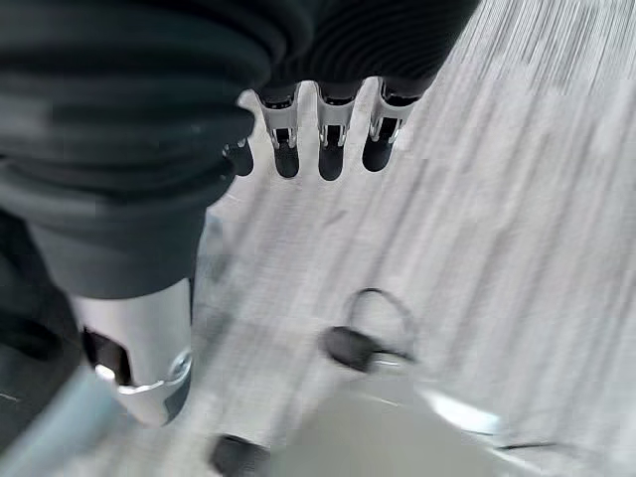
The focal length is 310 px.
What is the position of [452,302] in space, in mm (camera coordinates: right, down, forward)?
(286, 95, 598)

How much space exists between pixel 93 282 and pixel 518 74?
2.826 feet

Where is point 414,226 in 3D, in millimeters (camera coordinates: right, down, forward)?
(223, -53, 622)

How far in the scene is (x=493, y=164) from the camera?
0.634 m

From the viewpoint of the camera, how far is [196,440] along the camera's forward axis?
579mm

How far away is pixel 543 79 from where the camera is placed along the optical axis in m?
0.651

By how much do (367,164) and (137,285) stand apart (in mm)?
154

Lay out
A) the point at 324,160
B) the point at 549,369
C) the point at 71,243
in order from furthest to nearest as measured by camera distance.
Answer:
1. the point at 549,369
2. the point at 324,160
3. the point at 71,243

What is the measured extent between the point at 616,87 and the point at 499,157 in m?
0.296

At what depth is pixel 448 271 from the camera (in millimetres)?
607

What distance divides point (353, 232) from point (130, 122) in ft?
1.933

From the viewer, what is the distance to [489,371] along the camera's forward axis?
0.576 meters

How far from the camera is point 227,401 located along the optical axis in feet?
1.918

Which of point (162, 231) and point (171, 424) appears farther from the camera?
point (171, 424)

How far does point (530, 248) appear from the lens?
611 mm

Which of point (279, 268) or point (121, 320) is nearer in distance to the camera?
point (121, 320)

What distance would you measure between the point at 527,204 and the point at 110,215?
747 millimetres

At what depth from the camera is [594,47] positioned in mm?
653

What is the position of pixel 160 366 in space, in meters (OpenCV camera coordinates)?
(-0.036, 0.029, 0.080)

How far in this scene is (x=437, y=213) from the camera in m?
0.624

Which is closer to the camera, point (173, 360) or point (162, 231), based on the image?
point (162, 231)

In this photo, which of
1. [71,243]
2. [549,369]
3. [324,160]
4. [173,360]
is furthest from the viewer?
[549,369]
